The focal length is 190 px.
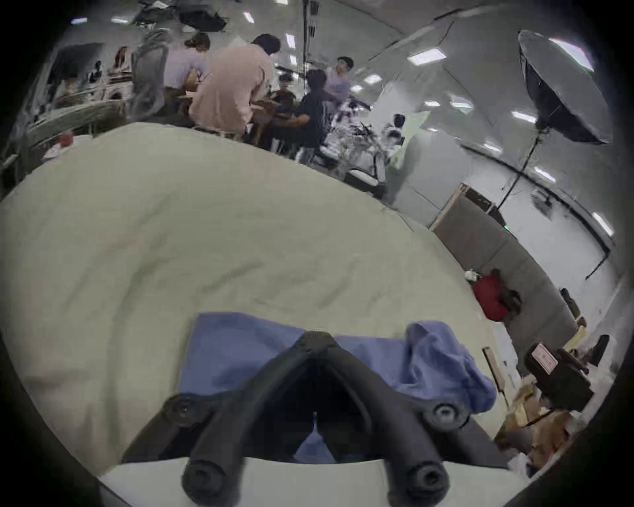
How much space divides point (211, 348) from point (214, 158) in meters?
0.56

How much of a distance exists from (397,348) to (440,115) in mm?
8361

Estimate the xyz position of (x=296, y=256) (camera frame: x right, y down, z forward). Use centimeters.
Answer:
(-3.4, 0.4, 30.5)

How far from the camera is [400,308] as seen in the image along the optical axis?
1.062 ft

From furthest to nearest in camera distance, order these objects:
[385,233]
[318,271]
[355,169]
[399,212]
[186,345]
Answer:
[355,169] > [399,212] > [385,233] > [318,271] > [186,345]

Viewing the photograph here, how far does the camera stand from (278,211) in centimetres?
39.2

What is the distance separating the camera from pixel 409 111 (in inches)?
162.86

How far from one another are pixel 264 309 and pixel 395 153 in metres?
3.45

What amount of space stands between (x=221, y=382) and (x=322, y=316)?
148 mm

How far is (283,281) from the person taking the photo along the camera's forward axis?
0.25m

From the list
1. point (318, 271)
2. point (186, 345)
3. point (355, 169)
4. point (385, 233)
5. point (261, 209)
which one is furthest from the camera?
point (355, 169)

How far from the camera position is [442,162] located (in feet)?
8.20

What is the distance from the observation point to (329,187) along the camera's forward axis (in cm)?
70.2

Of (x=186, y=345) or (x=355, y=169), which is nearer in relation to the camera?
(x=186, y=345)

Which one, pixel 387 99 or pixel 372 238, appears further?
pixel 387 99

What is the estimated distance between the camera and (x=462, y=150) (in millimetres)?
2265

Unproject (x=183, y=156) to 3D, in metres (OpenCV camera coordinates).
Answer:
(-0.389, -0.283, 0.408)

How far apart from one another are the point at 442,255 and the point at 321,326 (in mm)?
807

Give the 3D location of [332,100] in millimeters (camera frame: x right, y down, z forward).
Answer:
(150, -1508, 1445)

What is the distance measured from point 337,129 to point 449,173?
2216mm

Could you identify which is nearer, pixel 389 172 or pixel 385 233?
pixel 385 233

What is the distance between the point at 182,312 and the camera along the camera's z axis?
0.511 feet

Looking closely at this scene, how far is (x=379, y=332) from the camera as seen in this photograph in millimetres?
256
